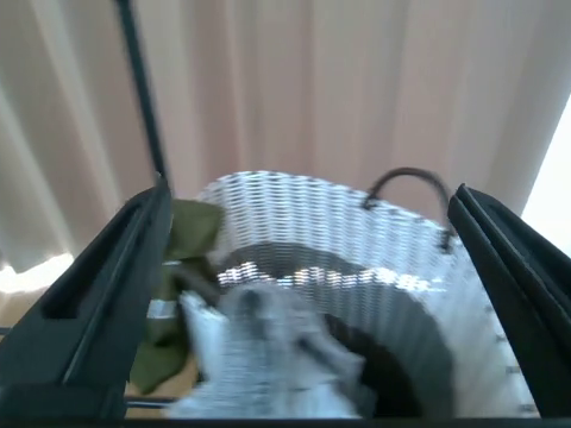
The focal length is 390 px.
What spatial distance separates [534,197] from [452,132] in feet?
0.72

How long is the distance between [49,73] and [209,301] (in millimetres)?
656

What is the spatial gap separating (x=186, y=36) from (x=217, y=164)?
28.2 cm

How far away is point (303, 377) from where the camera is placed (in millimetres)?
306

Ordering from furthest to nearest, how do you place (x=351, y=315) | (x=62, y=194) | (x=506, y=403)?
1. (x=62, y=194)
2. (x=351, y=315)
3. (x=506, y=403)

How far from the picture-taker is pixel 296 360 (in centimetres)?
31.0

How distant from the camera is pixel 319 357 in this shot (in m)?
0.32

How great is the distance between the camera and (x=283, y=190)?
65.4 cm

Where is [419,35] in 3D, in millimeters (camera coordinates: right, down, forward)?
(264, -353, 759)

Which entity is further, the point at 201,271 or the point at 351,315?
the point at 351,315

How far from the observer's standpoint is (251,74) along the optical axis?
79.6cm

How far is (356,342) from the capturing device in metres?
0.71

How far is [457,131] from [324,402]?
0.70 meters

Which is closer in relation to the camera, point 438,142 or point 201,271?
point 201,271

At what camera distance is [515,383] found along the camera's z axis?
33.6 centimetres

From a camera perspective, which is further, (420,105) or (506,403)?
(420,105)

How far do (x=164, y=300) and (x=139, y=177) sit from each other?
600mm

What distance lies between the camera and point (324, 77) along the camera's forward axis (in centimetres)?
81.4

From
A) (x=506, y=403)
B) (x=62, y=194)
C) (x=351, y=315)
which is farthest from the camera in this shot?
(x=62, y=194)

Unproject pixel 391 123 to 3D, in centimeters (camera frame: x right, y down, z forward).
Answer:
(24.6, -21.1, 89.5)

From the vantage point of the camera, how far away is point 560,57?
682 millimetres

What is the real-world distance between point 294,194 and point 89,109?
491mm

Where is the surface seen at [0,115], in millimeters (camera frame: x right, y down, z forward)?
(-594, -205, 794)
